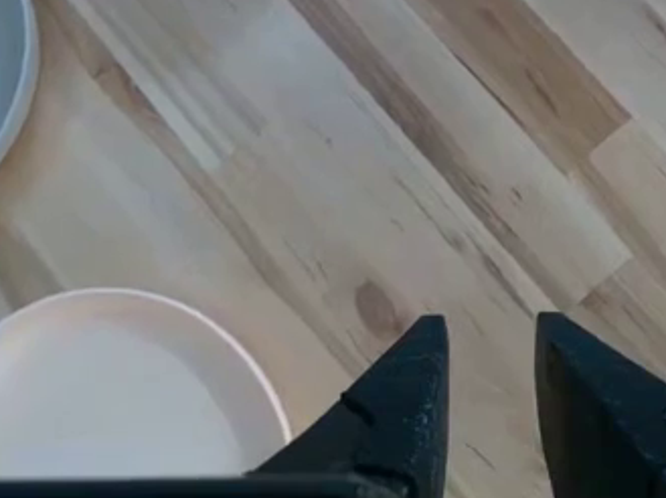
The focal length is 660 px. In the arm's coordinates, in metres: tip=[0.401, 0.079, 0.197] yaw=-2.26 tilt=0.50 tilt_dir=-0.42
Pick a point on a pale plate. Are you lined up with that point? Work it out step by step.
Pale plate: pixel (106, 389)
Going straight down, the gripper lands at: (515, 321)
Offset right in the picture ≈ -0.200 m
Offset up in the picture ≈ -0.035 m
Picture right, in the arm's axes = (cos(yaw), sin(yaw)) = (cos(-2.26), sin(-2.26)) = (-0.636, -0.772)
Picture up, in the arm's axes = (-sin(yaw), cos(yaw)) = (0.772, -0.636)
Move = offset right × picture right + offset up × picture up = -0.200 × (-0.636, -0.772) + (-0.035) × (0.772, -0.636) = (0.100, 0.177) m
New position = tip + move = (0.401, 0.079) + (0.100, 0.177) = (0.501, 0.256) m
Length of the move = √(0.100² + 0.177²) = 0.203 m
Lined up (within 0.02 m)? 0.203 ≥ 0.02, so no
